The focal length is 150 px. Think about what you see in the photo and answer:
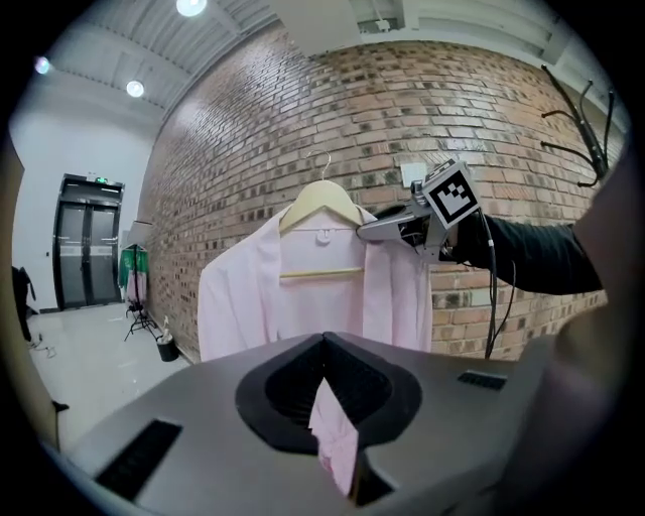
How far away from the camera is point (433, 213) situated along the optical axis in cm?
19.4

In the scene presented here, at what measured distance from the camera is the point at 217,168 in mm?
902

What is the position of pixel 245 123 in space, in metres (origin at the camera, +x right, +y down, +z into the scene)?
(-0.548, -0.927, 0.813)

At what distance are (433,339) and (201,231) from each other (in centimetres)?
148.6

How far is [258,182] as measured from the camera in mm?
728

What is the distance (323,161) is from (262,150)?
16.18 inches

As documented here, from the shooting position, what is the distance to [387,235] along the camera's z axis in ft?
0.817

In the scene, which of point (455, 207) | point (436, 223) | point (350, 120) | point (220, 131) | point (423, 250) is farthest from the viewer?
point (220, 131)

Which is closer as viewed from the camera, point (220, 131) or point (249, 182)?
point (249, 182)

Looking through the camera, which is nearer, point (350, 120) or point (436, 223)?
point (436, 223)

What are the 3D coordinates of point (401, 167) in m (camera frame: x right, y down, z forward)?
(0.289, -0.317, 0.480)

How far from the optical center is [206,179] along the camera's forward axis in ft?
3.145

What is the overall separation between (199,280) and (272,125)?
3.880 ft

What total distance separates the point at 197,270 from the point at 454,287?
1520 millimetres

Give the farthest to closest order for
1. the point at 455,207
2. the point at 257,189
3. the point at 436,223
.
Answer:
the point at 257,189, the point at 436,223, the point at 455,207

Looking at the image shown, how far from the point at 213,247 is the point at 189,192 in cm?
74.0

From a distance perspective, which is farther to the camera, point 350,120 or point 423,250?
point 350,120

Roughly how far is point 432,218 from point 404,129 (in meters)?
0.546

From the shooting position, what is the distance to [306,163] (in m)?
0.622

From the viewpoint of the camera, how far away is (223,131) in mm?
922

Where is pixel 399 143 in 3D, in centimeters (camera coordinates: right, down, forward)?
(29.7, -42.9, 47.8)

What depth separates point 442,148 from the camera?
0.416 meters

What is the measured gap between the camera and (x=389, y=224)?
0.236m
